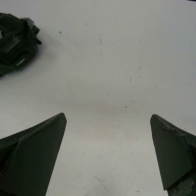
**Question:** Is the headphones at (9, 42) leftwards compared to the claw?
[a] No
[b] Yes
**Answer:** [b] Yes

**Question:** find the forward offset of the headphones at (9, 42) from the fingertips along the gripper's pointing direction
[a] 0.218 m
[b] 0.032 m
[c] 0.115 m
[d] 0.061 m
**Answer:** [a] 0.218 m

